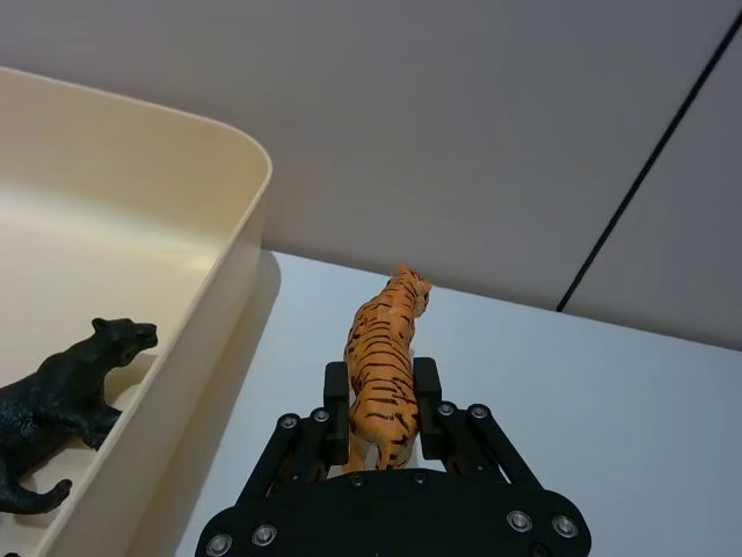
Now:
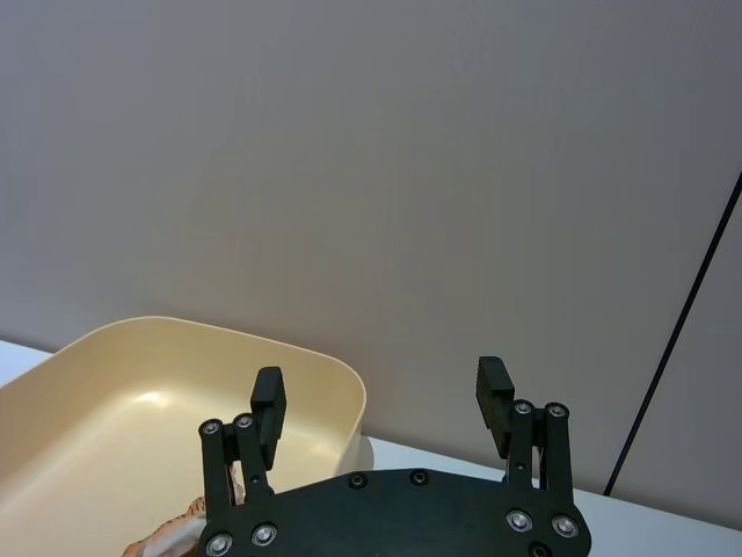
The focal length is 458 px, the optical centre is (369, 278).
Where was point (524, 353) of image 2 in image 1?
[497, 114]
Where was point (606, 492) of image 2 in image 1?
[560, 307]
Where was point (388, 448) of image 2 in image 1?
[298, 263]
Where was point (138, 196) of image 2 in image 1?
out of view
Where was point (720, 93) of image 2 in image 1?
out of view
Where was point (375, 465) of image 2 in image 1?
[281, 284]
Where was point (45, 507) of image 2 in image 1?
out of view
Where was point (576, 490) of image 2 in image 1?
[527, 307]
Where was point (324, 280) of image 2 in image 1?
out of view
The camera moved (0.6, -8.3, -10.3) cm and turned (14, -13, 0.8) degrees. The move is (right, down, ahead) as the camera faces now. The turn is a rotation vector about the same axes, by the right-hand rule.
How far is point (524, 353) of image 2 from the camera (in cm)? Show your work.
In image 1: (497, 114)
Lens distortion: small
Without the rotation = (497, 114) rotated by (-14, 13, -0.8) degrees = (606, 221)
Parallax in y = 221 - 353 = -132 px
Pixels from centre = 221 - 278 = -57 px
Depth = (focal length * move down - pixels from centre * move ahead) / parallax = (458 * (-8.3) - (-57) * (-10.3)) / (-132) = (-3801.4 - 587.1) / (-132) = -4388.5 / (-132) = 33.2 cm
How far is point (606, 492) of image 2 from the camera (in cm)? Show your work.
In image 1: (560, 307)
Lens distortion: small
Without the rotation = (560, 307) rotated by (-14, 13, -0.8) degrees = (713, 433)
Parallax in x = 713 - 606 = 107 px
Pixels from centre = 713 - 369 = 344 px
Depth = (focal length * move right - pixels from centre * move ahead) / parallax = (458 * 0.6 - 344 * (-10.3)) / 107 = (274.8 - (-3543.2)) / 107 = 3818 / 107 = 35.7 cm
